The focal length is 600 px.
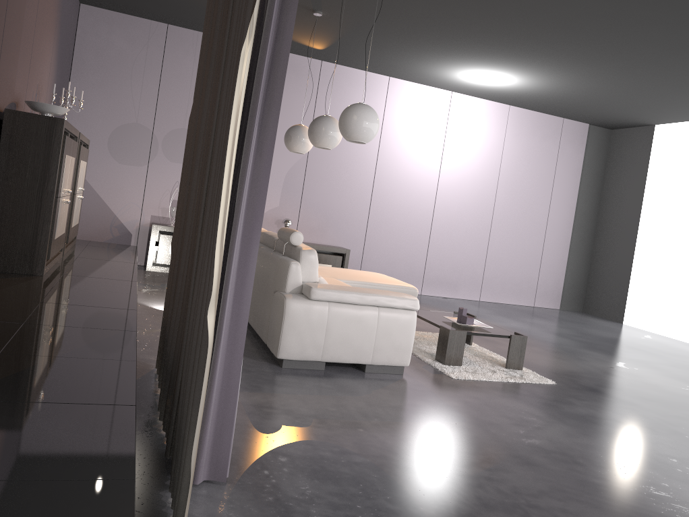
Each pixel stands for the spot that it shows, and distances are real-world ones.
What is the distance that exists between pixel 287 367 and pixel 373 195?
487 cm

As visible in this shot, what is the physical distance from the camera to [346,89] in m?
8.04

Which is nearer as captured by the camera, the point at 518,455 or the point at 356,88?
the point at 518,455

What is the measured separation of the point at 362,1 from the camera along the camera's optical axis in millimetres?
5456

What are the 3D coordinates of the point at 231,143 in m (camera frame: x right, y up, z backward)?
(-0.30, 0.31, -1.58)

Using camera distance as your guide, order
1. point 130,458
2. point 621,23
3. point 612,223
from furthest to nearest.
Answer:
point 612,223, point 621,23, point 130,458

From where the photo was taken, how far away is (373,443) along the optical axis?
278 centimetres

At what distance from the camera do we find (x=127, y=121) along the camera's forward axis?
720 cm

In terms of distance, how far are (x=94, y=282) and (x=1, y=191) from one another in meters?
0.84

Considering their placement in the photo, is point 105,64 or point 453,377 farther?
point 105,64

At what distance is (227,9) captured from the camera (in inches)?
92.3

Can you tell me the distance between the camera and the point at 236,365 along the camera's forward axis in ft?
6.98

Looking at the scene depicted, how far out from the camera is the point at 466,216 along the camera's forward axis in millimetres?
8887

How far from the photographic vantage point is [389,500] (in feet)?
7.41

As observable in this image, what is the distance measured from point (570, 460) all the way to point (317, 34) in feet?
17.6

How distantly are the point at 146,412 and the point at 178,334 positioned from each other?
51 centimetres

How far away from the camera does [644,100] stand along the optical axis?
7.46 metres

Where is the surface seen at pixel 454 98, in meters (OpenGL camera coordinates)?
(1.61, 2.34, -8.59)

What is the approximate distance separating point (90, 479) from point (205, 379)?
13.9 inches

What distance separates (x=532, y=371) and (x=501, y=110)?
5.17 meters

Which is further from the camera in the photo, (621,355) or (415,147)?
(415,147)

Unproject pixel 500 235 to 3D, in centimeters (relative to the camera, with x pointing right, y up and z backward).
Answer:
(238, 35, -912)

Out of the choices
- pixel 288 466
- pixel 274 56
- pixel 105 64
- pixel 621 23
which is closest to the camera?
pixel 274 56
